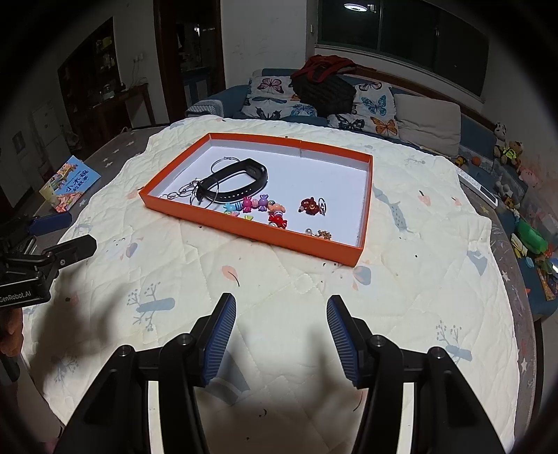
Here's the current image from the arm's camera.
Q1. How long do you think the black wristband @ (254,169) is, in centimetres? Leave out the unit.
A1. 10.0

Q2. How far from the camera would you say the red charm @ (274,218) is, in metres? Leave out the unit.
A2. 0.236

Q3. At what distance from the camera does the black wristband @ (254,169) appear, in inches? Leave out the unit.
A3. 11.1

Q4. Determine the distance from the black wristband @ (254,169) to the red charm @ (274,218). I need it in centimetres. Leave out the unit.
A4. 9.1

